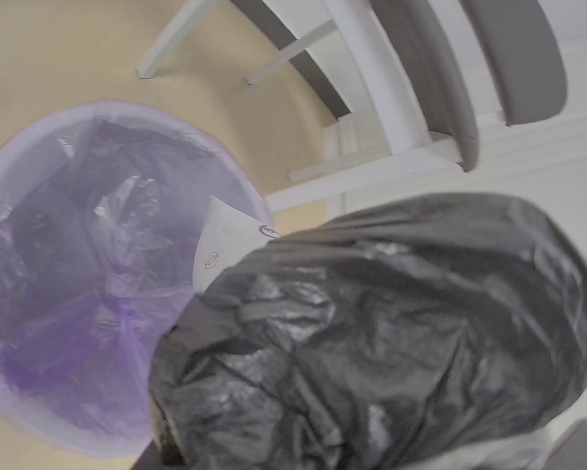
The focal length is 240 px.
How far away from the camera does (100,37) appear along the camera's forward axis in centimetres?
29.0

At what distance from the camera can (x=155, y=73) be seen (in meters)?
0.394

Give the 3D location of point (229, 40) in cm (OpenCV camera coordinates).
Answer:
(-17.6, -62.7, 64.4)

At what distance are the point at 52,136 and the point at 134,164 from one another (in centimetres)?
7.9

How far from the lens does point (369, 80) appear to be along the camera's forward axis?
0.241 meters

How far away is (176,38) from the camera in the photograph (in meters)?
0.311

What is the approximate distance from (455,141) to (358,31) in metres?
0.152

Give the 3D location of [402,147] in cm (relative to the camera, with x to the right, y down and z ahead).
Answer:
(12.2, -9.4, 25.9)

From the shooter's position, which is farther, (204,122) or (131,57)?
(204,122)

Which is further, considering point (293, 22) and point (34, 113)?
point (293, 22)

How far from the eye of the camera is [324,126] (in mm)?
1139

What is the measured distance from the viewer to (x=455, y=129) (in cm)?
21.0

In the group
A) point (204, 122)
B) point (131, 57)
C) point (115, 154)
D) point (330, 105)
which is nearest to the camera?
point (115, 154)

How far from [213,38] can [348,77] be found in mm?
674

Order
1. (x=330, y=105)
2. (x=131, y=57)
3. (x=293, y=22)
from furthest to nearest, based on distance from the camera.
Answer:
(x=330, y=105) → (x=293, y=22) → (x=131, y=57)

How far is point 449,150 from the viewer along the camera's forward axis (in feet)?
0.772

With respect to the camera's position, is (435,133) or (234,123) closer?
(435,133)

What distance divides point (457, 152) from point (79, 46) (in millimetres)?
589

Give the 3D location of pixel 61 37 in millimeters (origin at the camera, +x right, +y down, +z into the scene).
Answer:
(-378, -352, 225)

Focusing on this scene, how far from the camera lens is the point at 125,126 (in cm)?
13.2

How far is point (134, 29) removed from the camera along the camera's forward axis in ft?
1.166

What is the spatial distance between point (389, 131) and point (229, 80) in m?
0.542

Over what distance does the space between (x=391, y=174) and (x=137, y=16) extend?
0.626m
